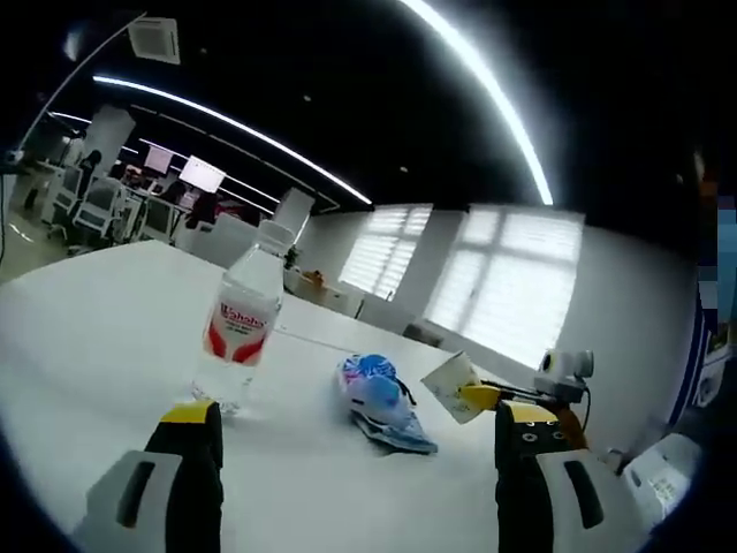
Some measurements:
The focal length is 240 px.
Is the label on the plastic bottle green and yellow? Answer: No, the label on the bottle is red and white.
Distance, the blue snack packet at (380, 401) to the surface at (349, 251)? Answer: approximately 5.11 metres
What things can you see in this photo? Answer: There is a clear plastic bottle, a crumpled blue and white item, a small pale cup-like object, a white table, office chairs, lit screens and windows with blinds.
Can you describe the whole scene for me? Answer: A gripper with yellow-tipped fingers faces a white table holding a clear bottle and a crumpled blue and white item, while another yellow-tipped gripper holds a small pale object on the right. Behind the table is an office with chairs and lit screens, and bright windows with blinds. The ceiling is dark with long strips of white light.
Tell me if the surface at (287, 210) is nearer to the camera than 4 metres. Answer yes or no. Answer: no
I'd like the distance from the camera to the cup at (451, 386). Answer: approximately 0.27 metres
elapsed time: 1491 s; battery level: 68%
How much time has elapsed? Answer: The elapsed time is 1491 s.
